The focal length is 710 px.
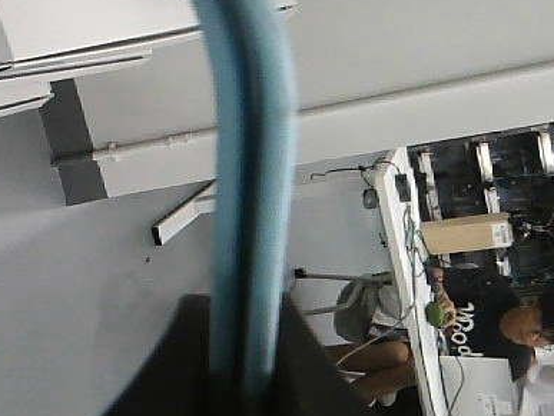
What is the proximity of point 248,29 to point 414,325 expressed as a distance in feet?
6.01

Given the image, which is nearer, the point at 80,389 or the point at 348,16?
the point at 348,16

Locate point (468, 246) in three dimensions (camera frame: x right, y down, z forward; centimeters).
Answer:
(58.5, 11.6, 221.5)

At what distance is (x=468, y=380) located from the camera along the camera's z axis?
2024 millimetres

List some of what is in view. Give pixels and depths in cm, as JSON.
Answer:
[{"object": "desk", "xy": [444, 390], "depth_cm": 202.6}]

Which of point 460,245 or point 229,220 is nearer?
point 229,220

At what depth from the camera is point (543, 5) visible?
50.60 inches

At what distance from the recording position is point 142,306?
1893 millimetres

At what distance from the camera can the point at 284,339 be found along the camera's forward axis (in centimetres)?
9.6

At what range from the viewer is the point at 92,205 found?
1.71 metres

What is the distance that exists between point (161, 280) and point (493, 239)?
997 mm

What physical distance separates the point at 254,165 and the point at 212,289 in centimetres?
3.0

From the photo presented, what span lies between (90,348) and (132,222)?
0.37 meters

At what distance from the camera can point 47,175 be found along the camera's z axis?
155.9cm

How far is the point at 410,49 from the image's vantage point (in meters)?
1.35

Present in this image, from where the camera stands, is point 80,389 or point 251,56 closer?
point 251,56

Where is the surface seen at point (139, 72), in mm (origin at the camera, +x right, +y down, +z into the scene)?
(-290, -288, 1467)

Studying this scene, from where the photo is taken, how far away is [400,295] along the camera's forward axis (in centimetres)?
188.4
